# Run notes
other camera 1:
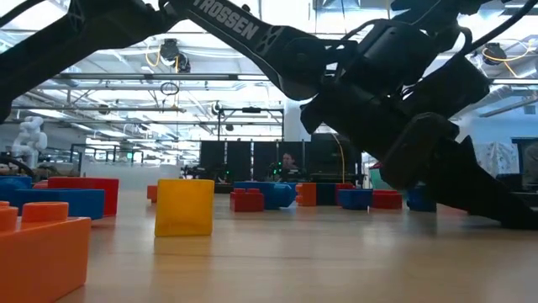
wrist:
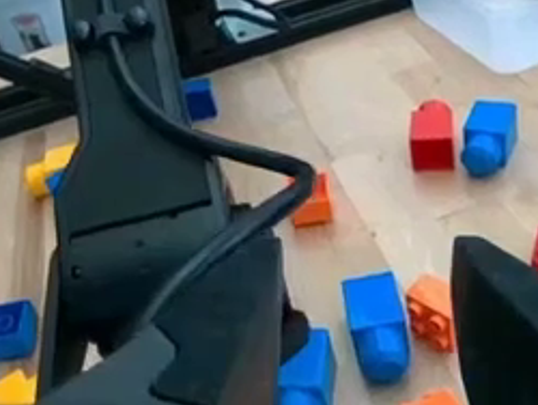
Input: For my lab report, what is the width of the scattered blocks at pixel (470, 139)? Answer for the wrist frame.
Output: around 40 mm
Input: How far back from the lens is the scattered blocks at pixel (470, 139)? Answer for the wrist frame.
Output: around 511 mm
